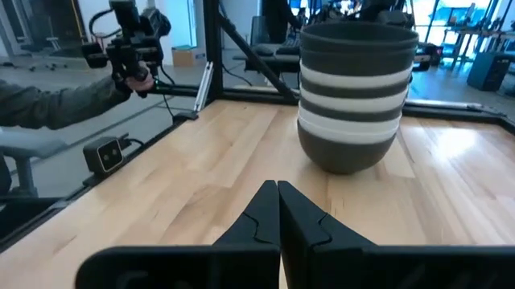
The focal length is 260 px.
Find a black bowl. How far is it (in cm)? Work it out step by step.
Position in the image: (342, 159)
Opposite edges: (301, 145), (383, 157)
Size in the image = sqrt((383 - 301)**2 + (157 - 145)**2) = 83 px
True size ~ 12.0 cm
Distance = focal length * true size / size in the image = 260 * 12.0 / 83 = 37.6 cm
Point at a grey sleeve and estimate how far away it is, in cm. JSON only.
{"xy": [35, 108], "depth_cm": 66.6}
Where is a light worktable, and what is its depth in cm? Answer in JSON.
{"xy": [431, 197], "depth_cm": 37.1}
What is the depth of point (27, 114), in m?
0.661
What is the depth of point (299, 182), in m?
0.402
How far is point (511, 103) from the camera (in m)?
3.725
